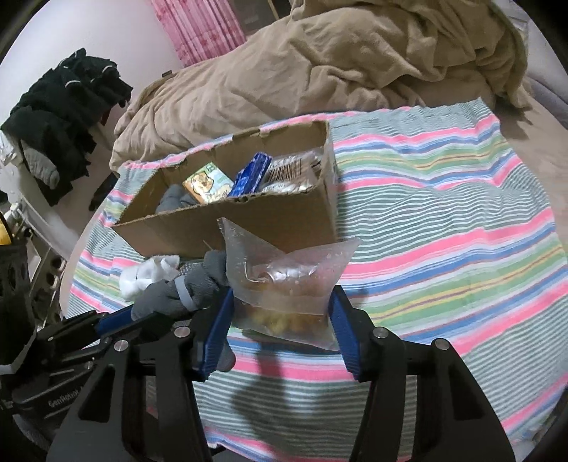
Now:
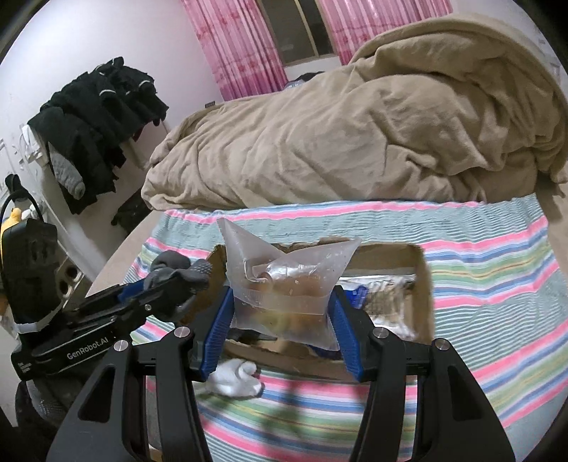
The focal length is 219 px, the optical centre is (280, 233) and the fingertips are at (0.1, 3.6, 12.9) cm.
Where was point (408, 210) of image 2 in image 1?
[337, 117]
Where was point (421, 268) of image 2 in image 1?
[329, 138]
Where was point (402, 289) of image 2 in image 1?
[310, 165]
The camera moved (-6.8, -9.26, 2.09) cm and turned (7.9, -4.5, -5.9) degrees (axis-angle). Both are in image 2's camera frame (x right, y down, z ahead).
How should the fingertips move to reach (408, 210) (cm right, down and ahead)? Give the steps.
Match in image 1: (337, 117)
Lens distortion: too large to triangulate
Estimated depth ≈ 29.4 cm
Right of the camera ≈ 19.7 cm
Down from the camera ≈ -3.5 cm
From the fingertips = (right, down, depth) - fingertips = (19.7, -3.5, 29.4) - (0.1, 3.6, 12.9) = (19.6, -7.1, 16.5) cm
Between the fingers? no
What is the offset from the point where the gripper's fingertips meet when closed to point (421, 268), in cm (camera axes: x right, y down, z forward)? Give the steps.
Match in image 1: (329, 138)
Lens distortion: too large to triangulate
Estimated depth ≈ 18.1 cm
Right of the camera ≈ 13.8 cm
Down from the camera ≈ 3.4 cm
From the fingertips = (right, down, depth) - fingertips = (13.8, 3.4, 18.1) - (0.1, 3.6, 12.9) = (13.7, -0.2, 5.2) cm
Between the fingers? no
